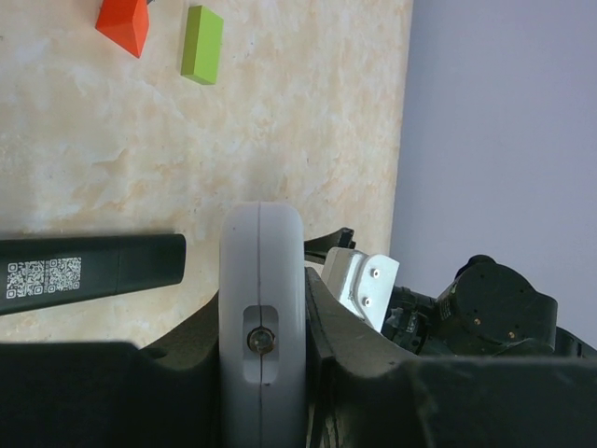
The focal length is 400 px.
* **camera depth of point (259, 408) (metres):** 0.073
* **point (274, 247) distance from viewpoint (metres):** 0.079
* **closest to lens, point (270, 60) or point (87, 309):** point (87, 309)
* **depth of point (278, 67) (metres):** 0.405
